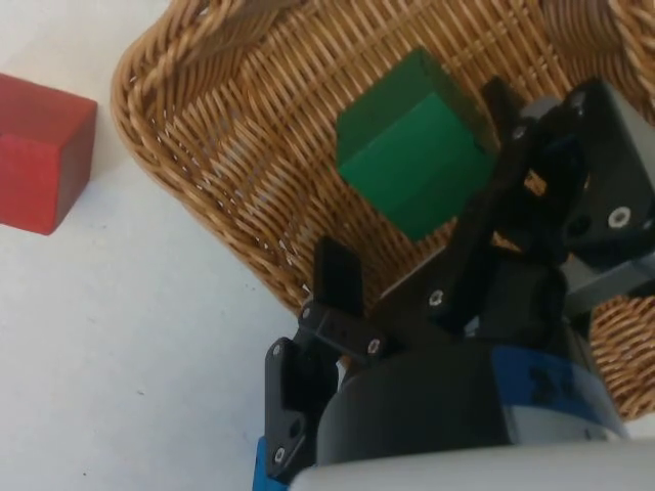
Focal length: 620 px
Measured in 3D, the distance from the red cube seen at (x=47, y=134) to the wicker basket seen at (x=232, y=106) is 80 millimeters.
